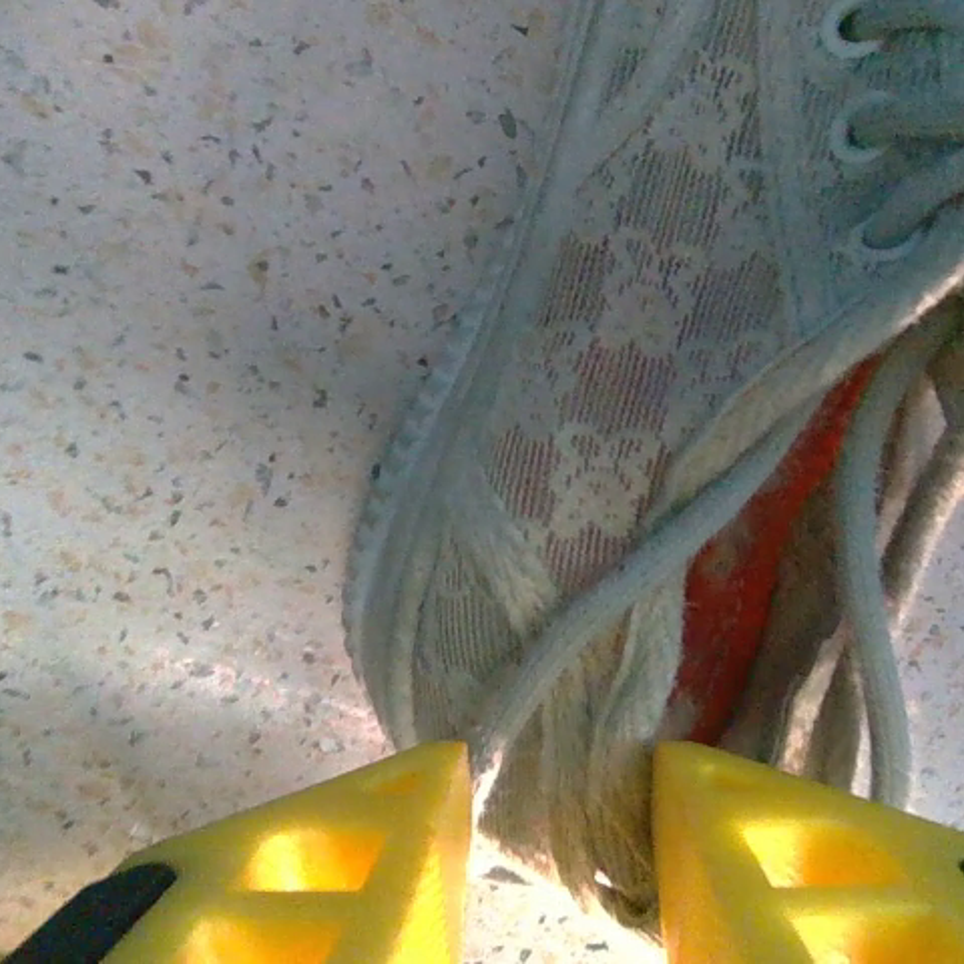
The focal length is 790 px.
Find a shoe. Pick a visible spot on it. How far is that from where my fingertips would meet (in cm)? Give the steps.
Where the fingertips would meet: pixel (560, 782), depth ≈ 9.3 cm
Shoe: pixel (695, 440), depth ≈ 9.1 cm
Forward = object depth - fingertip depth = 9.1 - 9.3 = -0.2 cm
Right of the fingertips ≈ 1.6 cm
Down from the fingertips ≈ -4.0 cm
Total distance = √(forward² + right² + down²) = √((-0.2)² + 1.6² + (-4.0)²) = 4.3 cm
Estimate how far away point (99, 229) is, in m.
0.133
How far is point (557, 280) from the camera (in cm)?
9.9
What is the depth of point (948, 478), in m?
0.103
